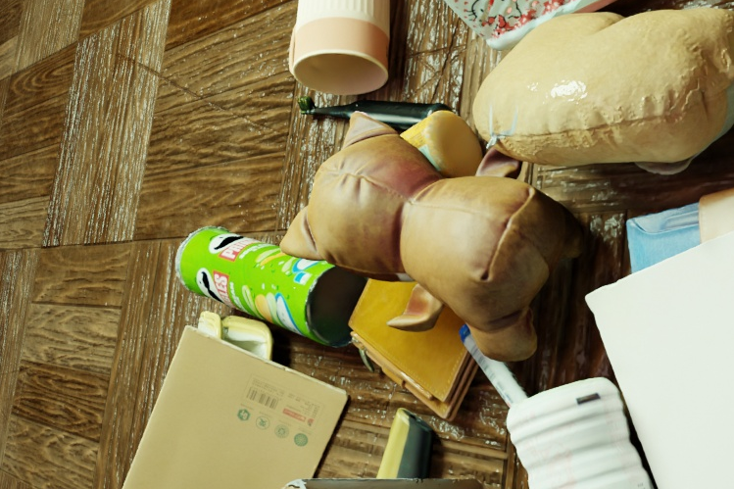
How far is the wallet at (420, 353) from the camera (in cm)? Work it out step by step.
Edge pixels: (360, 298), (470, 384)
Actual size across the line of sight: about 10.5 cm
Size in pixels = sqrt((470 - 360)^2 + (384 - 298)^2) = 140 px
Focal length: about 900 px
Distance from the camera = focal length * actual size / size in pixels = 900 * 10.5 / 140 = 67.5 cm
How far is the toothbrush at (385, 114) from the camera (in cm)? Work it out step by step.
Edge pixels: (297, 103), (451, 110)
Actual size across the line of sight: about 13.4 cm
Size in pixels = sqrt((451 - 297)^2 + (110 - 103)^2) = 154 px
Distance from the camera = focal length * actual size / size in pixels = 900 * 13.4 / 154 = 78.3 cm
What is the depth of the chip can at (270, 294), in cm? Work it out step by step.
Edge pixels: (177, 249), (352, 313)
Actual size across the line of sight: about 16.7 cm
Size in pixels = sqrt((352 - 177)^2 + (313 - 249)^2) = 186 px
Distance from the camera = focal length * actual size / size in pixels = 900 * 16.7 / 186 = 80.8 cm
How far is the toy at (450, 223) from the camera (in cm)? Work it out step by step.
Edge pixels: (284, 234), (537, 345)
Actual size across the line of sight: about 18.5 cm
Size in pixels = sqrt((537 - 284)^2 + (345 - 234)^2) = 276 px
Distance from the camera = focal length * actual size / size in pixels = 900 * 18.5 / 276 = 60.3 cm
